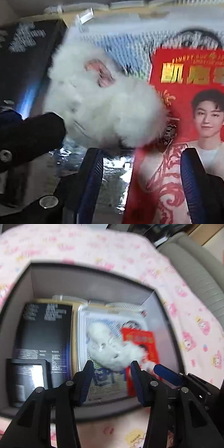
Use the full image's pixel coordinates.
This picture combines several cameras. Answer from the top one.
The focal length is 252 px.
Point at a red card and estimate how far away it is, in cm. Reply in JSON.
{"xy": [209, 129], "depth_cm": 16.2}
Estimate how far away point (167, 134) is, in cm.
16.7
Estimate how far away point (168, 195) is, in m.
0.15
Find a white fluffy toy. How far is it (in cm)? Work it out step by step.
Pixel: (104, 104)
Endpoints: (74, 142), (123, 73)
Span in pixels = sqrt((123 - 74)^2 + (142 - 73)^2) = 85 px
True span: about 5.6 cm
Distance = focal length * true span / span in pixels = 252 * 5.6 / 85 = 16.6 cm
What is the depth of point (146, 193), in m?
0.15
